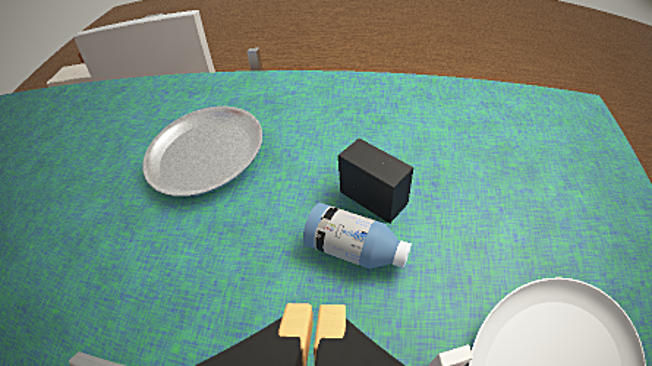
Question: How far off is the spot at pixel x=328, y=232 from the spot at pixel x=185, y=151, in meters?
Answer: 0.328m

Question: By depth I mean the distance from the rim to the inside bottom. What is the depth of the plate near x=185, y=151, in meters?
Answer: 0.018m

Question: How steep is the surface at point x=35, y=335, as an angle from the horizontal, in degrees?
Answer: 0°

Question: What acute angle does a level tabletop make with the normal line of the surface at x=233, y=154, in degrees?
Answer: 90°

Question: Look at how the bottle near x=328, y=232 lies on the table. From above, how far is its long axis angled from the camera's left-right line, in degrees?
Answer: 26°

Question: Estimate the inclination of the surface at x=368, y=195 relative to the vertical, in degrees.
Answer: 0°

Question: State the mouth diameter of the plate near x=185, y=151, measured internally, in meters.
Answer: 0.211m

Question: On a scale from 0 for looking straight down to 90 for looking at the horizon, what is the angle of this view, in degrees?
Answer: 41°

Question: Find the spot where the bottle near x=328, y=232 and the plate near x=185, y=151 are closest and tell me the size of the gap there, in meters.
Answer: 0.144m

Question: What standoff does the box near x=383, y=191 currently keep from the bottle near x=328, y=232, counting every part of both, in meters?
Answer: 0.026m

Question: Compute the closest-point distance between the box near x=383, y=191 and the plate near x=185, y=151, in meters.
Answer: 0.141m

